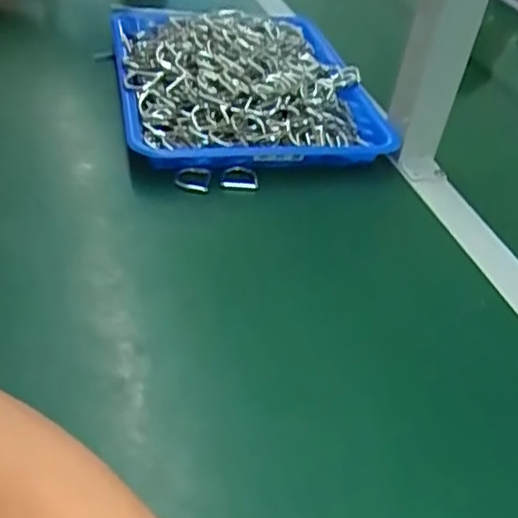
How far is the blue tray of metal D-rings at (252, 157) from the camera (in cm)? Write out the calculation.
Edge pixels: (124, 139), (396, 132)
Physical span ≈ 28.4 cm
Span in the image = √((396 - 124)² + (139 - 132)²) = 272 px
Focal length ≈ 620 px
Distance = focal length · physical span / span in the image = 620 · 28.4 / 272 = 64.7 cm
